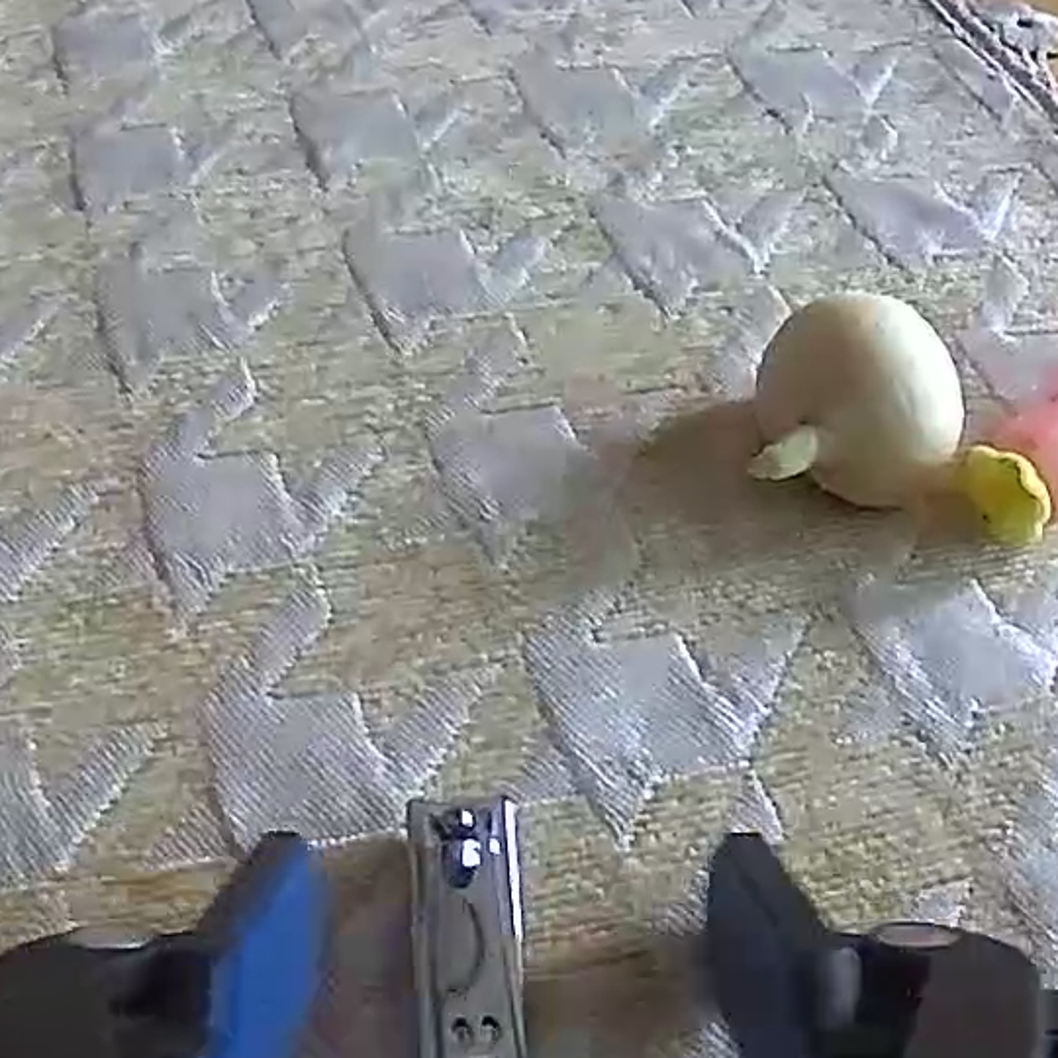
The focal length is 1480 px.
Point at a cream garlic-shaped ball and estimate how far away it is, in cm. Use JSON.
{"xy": [859, 390], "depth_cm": 19.6}
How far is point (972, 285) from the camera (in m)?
0.24
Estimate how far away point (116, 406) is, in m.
0.22
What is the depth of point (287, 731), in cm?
18.5
